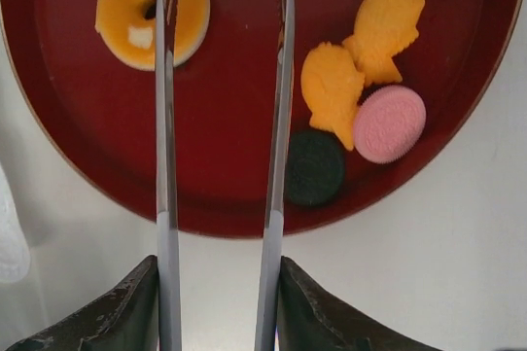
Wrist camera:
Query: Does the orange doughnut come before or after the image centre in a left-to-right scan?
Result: before
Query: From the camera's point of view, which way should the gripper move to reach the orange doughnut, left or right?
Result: left
